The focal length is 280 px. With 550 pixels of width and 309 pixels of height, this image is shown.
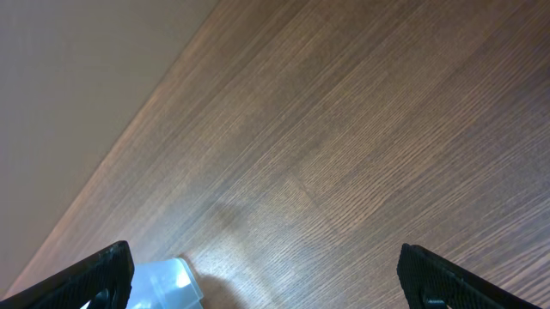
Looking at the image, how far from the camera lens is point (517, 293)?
0.250m

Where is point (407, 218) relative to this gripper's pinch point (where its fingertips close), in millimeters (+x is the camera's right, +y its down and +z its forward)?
(144, 35, 201)

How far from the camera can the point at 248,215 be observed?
378mm

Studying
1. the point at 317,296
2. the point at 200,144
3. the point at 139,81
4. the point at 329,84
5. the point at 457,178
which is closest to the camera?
the point at 457,178

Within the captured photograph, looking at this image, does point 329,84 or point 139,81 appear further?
point 139,81

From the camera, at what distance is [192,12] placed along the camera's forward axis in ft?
1.440

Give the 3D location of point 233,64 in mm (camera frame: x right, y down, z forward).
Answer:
(-59, -135, 423)

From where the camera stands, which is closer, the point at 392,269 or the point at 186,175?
the point at 392,269

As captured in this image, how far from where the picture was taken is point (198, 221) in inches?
16.25

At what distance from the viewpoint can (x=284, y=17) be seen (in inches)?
15.50

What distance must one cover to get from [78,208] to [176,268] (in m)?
0.279

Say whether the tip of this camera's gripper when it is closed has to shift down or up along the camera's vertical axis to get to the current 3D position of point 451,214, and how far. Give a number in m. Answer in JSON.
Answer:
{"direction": "down", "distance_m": 0.027}

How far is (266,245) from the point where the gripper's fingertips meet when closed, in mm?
280

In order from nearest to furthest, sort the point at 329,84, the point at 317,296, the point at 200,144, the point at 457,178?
1. the point at 457,178
2. the point at 317,296
3. the point at 329,84
4. the point at 200,144

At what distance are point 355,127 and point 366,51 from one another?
0.094 metres

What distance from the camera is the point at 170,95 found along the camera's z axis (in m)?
0.471

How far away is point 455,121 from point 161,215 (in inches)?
16.66

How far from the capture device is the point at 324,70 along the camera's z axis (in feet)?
1.174

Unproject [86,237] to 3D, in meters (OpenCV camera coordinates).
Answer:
(-0.350, 0.158, 0.520)

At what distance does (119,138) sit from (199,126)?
189 mm

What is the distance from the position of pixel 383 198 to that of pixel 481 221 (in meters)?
0.091

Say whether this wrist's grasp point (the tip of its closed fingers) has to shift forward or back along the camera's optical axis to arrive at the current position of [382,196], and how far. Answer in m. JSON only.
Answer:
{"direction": "forward", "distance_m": 0.215}

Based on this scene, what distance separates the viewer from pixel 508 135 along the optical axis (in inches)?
10.54

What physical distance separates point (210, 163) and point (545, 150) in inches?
14.95

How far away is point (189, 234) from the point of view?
1.369 feet

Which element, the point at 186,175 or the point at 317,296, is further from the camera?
the point at 186,175

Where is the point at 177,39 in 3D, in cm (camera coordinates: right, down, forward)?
(-15.6, -18.8, 45.6)
